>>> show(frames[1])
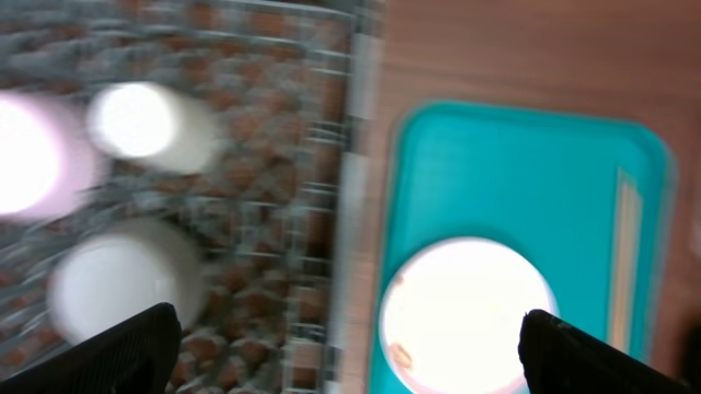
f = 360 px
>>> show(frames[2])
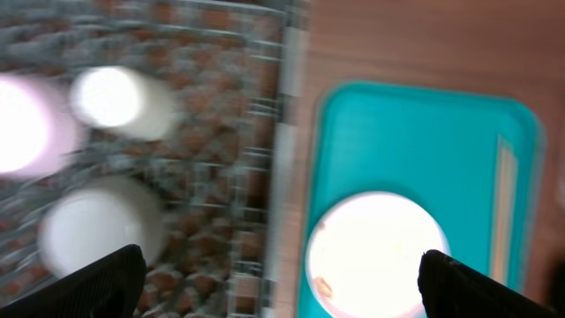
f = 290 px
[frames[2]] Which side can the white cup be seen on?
left

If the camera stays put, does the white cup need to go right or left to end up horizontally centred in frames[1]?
right

